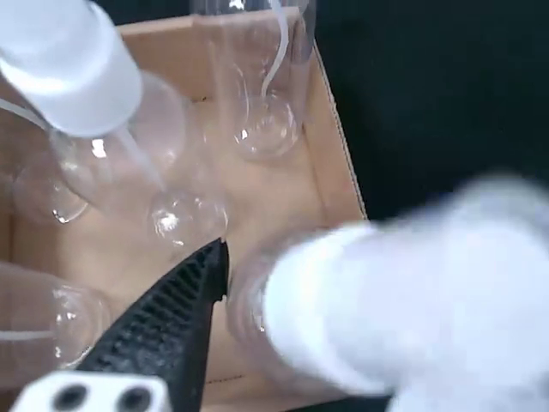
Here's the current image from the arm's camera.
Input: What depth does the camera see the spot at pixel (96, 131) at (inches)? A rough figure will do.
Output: ~3 in
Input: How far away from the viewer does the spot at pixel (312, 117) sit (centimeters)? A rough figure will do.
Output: ~17 cm
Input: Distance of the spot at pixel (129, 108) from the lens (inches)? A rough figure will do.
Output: ~3 in
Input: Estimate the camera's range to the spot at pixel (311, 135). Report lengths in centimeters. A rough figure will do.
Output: ~18 cm
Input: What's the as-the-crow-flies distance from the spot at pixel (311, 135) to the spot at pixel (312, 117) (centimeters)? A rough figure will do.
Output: ~1 cm
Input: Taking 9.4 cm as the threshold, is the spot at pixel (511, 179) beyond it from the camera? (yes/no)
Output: Yes
